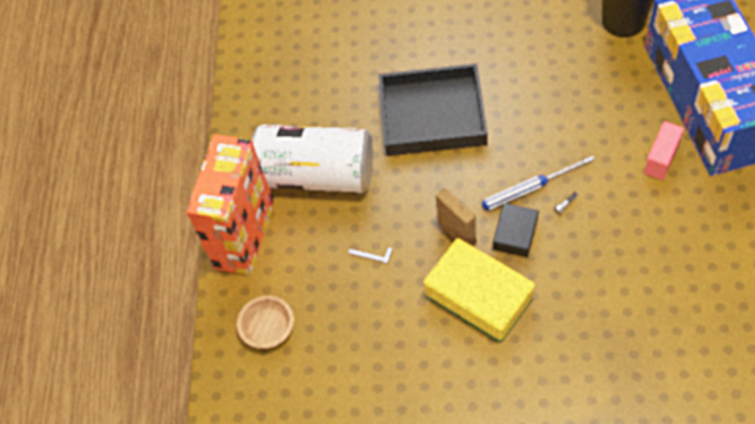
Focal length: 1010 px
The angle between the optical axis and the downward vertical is 31°.
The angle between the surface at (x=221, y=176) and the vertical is 90°.
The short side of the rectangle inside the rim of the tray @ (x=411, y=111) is 3.5 inches.
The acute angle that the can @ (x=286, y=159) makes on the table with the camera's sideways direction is 7°.
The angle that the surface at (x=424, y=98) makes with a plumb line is 90°.
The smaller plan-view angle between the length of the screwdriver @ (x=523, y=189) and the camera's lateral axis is 24°.
